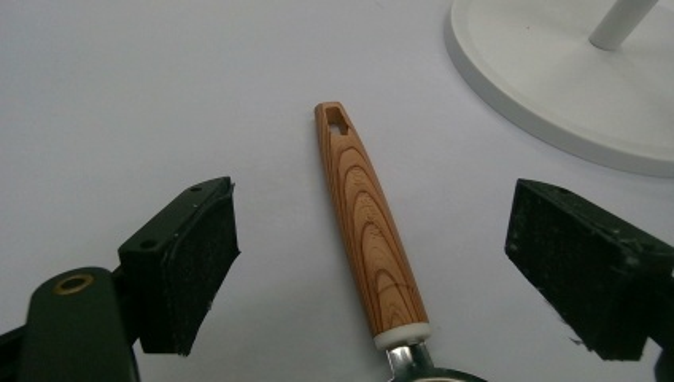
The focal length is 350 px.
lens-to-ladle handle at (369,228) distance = 13.6 centimetres
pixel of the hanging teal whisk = not in the image
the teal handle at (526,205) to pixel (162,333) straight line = no teal handle in this image
